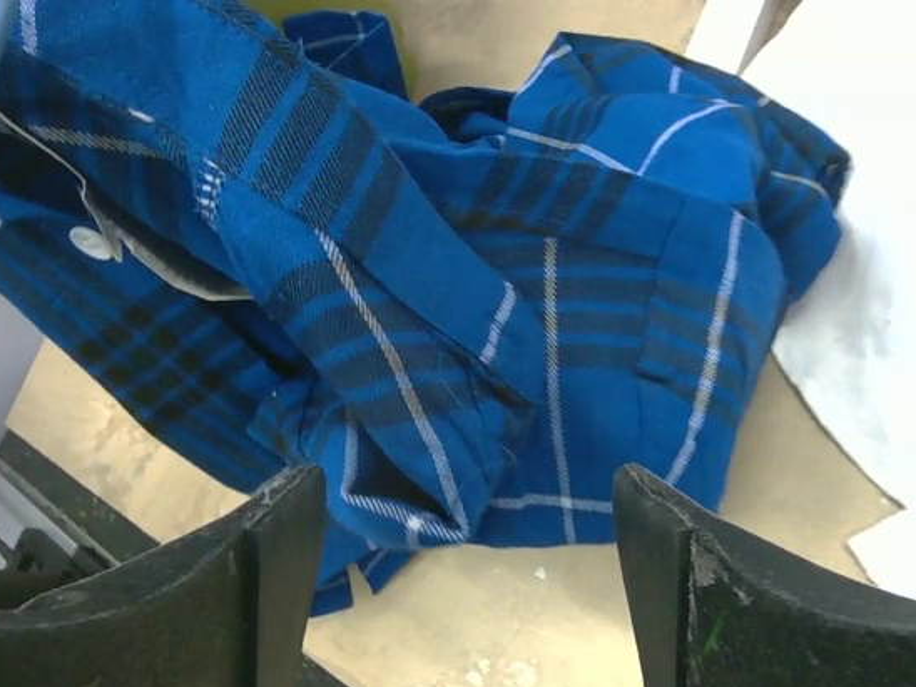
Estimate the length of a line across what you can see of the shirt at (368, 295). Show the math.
True span ~ 31.4 cm
Edges: (339, 610), (392, 42)
Apparent span = sqrt((392 - 339)**2 + (610 - 42)**2) = 570 px
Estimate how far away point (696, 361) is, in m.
0.199
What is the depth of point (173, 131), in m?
0.139
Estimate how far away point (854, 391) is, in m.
0.260
